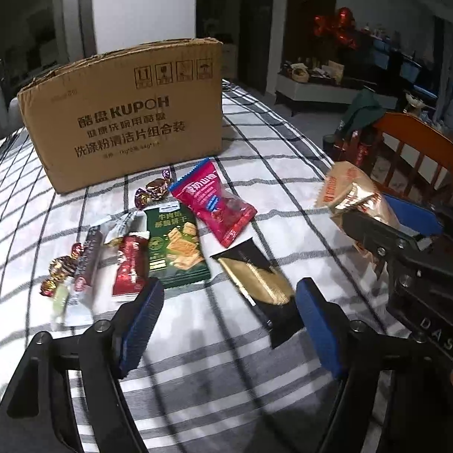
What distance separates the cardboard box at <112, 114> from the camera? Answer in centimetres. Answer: 20.3 centimetres.
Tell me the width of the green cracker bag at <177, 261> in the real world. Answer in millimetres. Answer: That'd be about 45 millimetres.
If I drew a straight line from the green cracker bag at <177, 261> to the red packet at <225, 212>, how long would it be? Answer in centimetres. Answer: 6.1 centimetres
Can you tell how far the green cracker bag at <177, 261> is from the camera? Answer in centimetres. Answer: 18.3 centimetres.
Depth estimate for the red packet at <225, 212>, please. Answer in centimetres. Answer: I'd say 20.6 centimetres.
